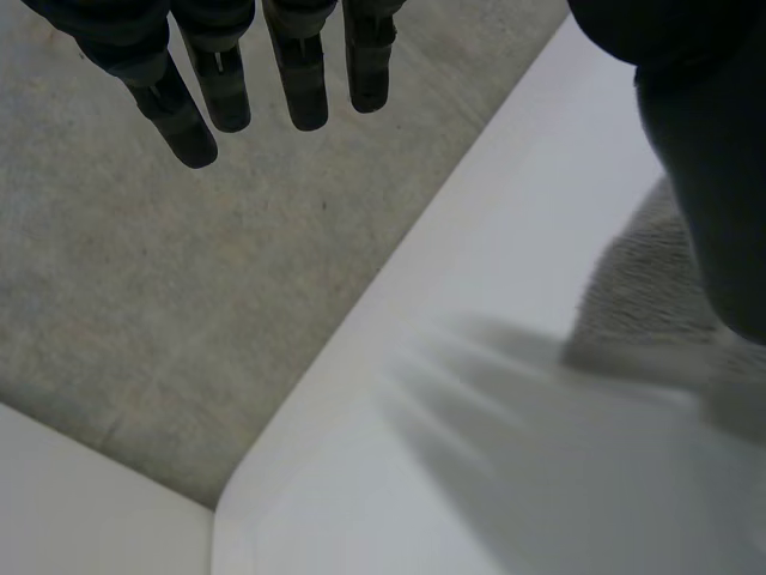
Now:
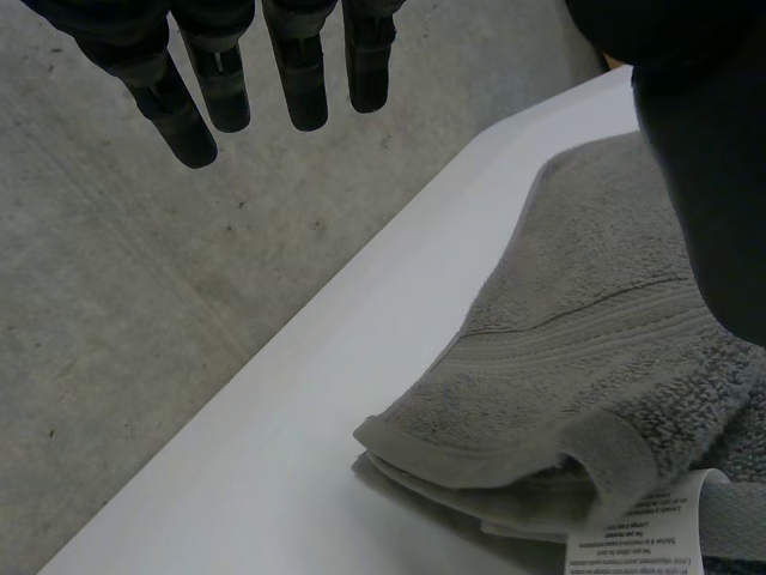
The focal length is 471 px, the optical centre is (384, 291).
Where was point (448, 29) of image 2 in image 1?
out of view
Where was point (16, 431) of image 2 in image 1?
[297, 204]
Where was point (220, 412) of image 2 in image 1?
[476, 167]
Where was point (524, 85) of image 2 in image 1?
out of view
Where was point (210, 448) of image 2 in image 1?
[484, 188]
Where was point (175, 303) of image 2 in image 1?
[405, 69]
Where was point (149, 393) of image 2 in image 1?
[397, 165]
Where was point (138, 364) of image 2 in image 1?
[383, 136]
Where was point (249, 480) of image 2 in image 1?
[566, 173]
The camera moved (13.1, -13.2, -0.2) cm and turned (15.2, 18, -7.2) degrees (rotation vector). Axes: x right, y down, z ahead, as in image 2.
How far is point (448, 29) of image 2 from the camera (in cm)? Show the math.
In image 1: out of view, so can't triangulate
Depth by eye ≈ 91.9 cm
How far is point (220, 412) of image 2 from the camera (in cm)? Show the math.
In image 1: (476, 167)
Lens distortion: small
With the camera's turn undone = (476, 167) rotated by (-15.2, -18, 7.2) degrees = (332, 299)
Disparity in y = 299 - 412 = -113 px
Pixels from centre = 299 - 291 = 8 px
Depth = (focal length * move down - pixels from centre * move ahead) / disparity = (471 * (-13.2) - 8 * (-0.2)) / (-113) = (-6217.2 - (-1.6)) / (-113) = -6215.6 / (-113) = 55.0 cm
